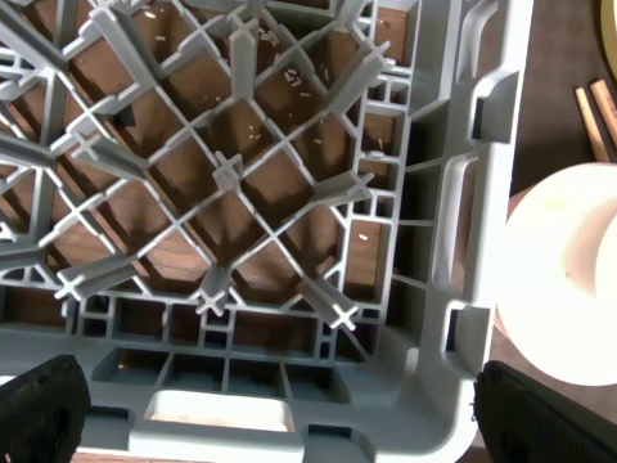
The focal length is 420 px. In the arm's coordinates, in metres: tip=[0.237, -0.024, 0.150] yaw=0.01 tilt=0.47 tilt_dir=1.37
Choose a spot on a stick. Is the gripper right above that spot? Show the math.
Stick: at (599, 148)
Spot straight below the gripper: (250, 288)
Offset right in the image ≈ 0.221 m
Offset up in the image ≈ 0.090 m
Image right, in the arm's axes = (cos(yaw), sin(yaw)) = (cos(0.01), sin(0.01)) = (1.000, 0.010)
Image up, in the arm's axes = (-sin(yaw), cos(yaw)) = (-0.010, 1.000)
Move = offset right × image right + offset up × image up = 0.221 × (1.000, 0.010) + 0.090 × (-0.010, 1.000) = (0.220, 0.092) m
Goal = tip + move = (0.237, -0.024) + (0.220, 0.092) = (0.457, 0.068) m
Length of the move = √(0.220² + 0.092²) = 0.238 m
Lined up (within 0.02 m)? 0.238 ≥ 0.02, so no
